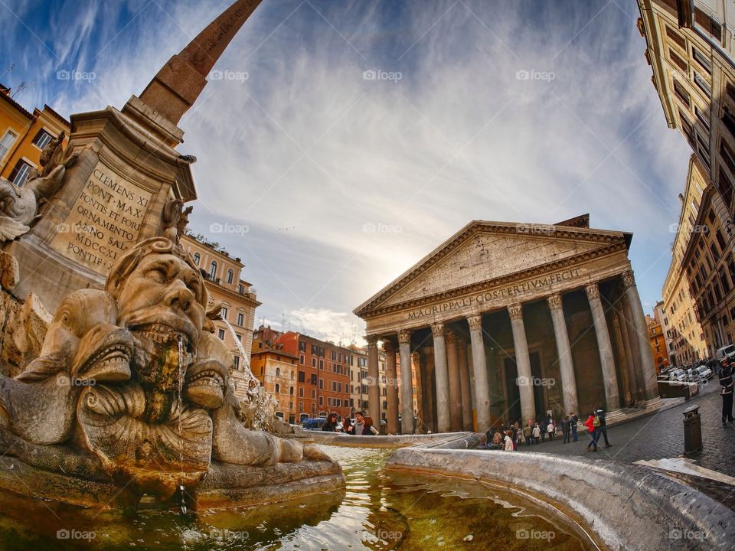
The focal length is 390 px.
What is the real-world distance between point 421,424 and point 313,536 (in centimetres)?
2380

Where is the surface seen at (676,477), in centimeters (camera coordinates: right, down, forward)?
(151, 99, 188)

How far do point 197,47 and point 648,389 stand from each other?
2038 centimetres

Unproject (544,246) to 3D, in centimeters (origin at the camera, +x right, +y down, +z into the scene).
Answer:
(974, -158, 2123)

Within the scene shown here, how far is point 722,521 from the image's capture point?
124 centimetres

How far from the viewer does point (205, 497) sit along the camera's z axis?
230 cm

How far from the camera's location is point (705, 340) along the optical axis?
118ft

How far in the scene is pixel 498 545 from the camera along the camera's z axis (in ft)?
6.29

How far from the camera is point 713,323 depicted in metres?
31.7

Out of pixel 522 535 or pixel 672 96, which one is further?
pixel 672 96

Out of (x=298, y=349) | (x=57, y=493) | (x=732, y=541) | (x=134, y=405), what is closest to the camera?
(x=732, y=541)

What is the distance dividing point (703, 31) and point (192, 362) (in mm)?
19831

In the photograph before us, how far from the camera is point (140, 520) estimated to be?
6.46 ft

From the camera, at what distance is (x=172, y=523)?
1.99 meters

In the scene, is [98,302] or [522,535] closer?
[522,535]

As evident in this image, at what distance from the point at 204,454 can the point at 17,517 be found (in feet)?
3.00

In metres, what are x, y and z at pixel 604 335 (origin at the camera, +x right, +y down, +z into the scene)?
(11.17, 2.83, 18.22)

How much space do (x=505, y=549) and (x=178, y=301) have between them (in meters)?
2.49

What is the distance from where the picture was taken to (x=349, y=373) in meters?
52.8

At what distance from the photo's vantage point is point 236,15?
795cm

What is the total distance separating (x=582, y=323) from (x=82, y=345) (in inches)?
1039

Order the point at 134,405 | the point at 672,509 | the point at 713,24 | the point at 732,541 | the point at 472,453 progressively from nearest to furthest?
1. the point at 732,541
2. the point at 672,509
3. the point at 134,405
4. the point at 472,453
5. the point at 713,24

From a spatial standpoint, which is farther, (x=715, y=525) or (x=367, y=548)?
(x=367, y=548)
